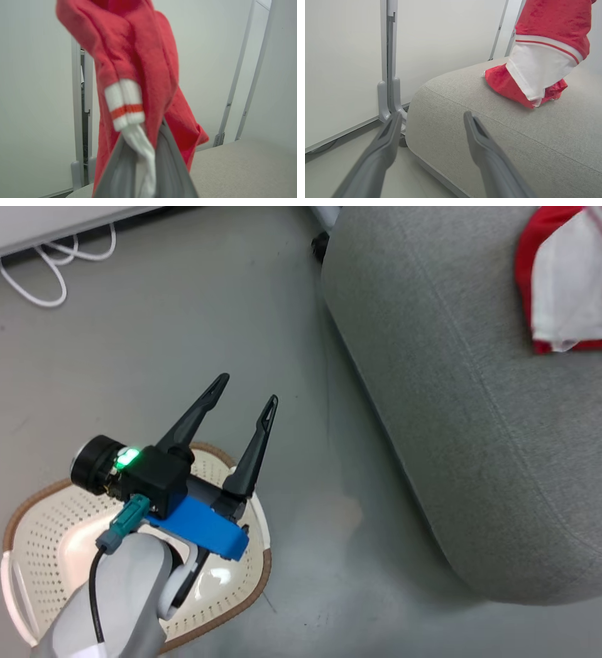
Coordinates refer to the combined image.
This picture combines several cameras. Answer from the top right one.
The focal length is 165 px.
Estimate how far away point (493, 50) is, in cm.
144.0
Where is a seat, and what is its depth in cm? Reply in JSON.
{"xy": [542, 149], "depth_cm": 29.8}
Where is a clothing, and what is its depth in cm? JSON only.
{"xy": [553, 21], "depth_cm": 30.1}
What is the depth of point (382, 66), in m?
0.663
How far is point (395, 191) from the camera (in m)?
0.533
